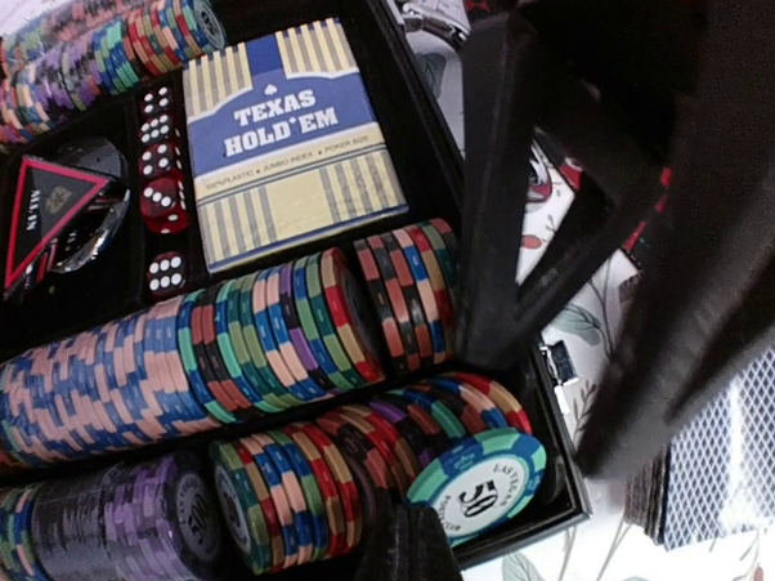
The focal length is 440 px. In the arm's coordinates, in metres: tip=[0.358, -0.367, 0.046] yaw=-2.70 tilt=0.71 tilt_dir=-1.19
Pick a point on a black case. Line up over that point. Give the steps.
Black case: pixel (107, 290)
Going straight down, the gripper lands at: (408, 515)
Error right in the picture ≈ -0.111 m
Error up in the picture ≈ 0.066 m
Picture right, in the arm's axes = (cos(yaw), sin(yaw)) = (cos(-2.70), sin(-2.70)) = (-0.904, -0.427)
Picture up, in the arm's axes = (-sin(yaw), cos(yaw)) = (0.427, -0.904)
Move = error right × picture right + error up × picture up = -0.111 × (-0.904, -0.427) + 0.066 × (0.427, -0.904) = (0.129, -0.012) m
Goal = tip + move = (0.358, -0.367) + (0.129, -0.012) = (0.487, -0.379) m
Distance to move = √(0.129² + (-0.012)²) = 0.130 m
Already lined up (within 0.02 m)? 0.130 ≥ 0.02, so no
